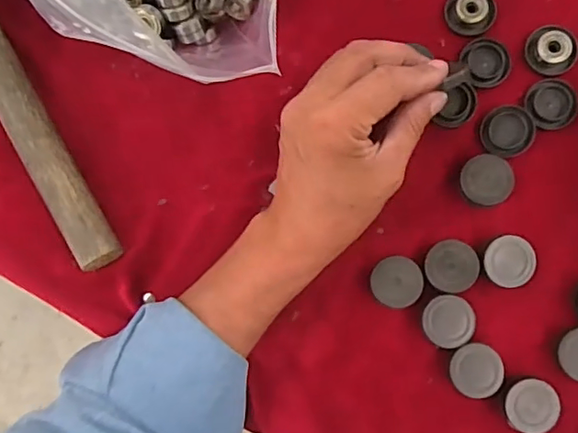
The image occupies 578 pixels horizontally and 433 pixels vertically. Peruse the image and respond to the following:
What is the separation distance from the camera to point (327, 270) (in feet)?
1.186

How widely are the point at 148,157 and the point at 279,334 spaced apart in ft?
0.505

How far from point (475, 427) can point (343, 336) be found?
10.0 cm

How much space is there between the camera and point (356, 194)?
11.84 inches

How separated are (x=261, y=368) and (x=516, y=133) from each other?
22.6 centimetres

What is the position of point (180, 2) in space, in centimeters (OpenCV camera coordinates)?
(-7.0, -14.2, 36.8)

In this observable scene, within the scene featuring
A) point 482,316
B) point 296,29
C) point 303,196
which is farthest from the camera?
point 296,29

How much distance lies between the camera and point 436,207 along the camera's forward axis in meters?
0.357

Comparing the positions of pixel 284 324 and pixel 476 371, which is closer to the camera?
pixel 476 371

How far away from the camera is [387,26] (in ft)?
1.240

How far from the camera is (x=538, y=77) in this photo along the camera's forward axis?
0.353 meters

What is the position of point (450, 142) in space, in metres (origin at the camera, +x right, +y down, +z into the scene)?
(0.108, -0.049, 0.355)

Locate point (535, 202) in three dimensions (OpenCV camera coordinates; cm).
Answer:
(16.5, -0.9, 35.4)

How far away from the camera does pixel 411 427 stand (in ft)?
1.132

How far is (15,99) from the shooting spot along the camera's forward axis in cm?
37.8

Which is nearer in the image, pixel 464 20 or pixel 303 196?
pixel 303 196

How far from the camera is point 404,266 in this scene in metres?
0.340

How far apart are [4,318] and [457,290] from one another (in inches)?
42.75

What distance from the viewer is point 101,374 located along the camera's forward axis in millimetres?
317

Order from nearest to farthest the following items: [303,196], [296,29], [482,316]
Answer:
[303,196] → [482,316] → [296,29]

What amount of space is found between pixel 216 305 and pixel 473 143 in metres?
0.196

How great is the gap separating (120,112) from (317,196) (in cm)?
18.0
